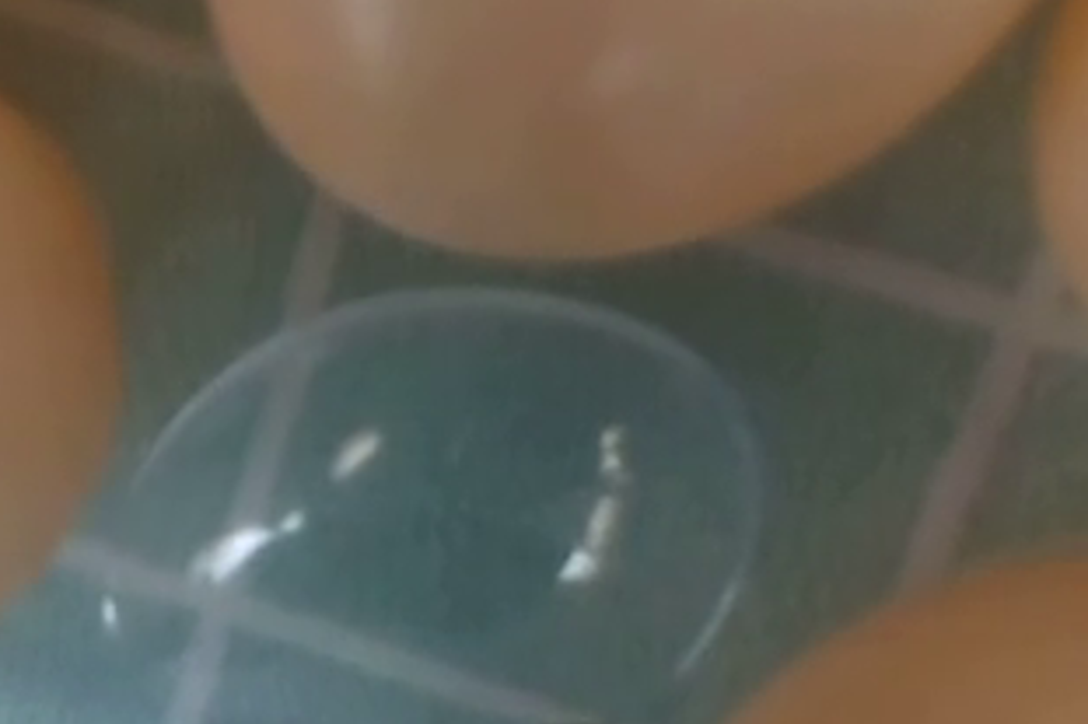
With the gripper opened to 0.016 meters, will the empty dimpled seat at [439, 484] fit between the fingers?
no

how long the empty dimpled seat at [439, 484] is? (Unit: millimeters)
about 44 millimeters

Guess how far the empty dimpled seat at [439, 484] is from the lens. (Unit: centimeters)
about 15.4 centimeters

